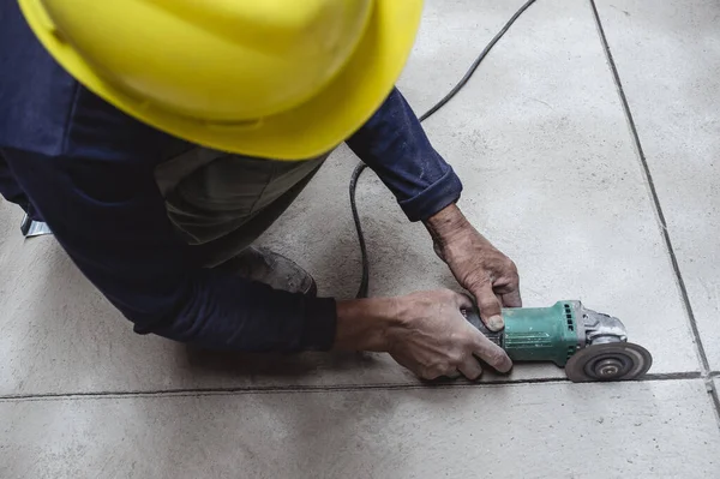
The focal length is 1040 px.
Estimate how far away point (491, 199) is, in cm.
143.7
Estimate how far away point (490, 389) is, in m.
1.282
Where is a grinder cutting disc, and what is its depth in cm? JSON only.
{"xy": [609, 363], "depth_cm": 122.8}
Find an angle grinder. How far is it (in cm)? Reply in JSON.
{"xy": [569, 340], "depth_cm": 121.7}
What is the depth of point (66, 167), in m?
0.939
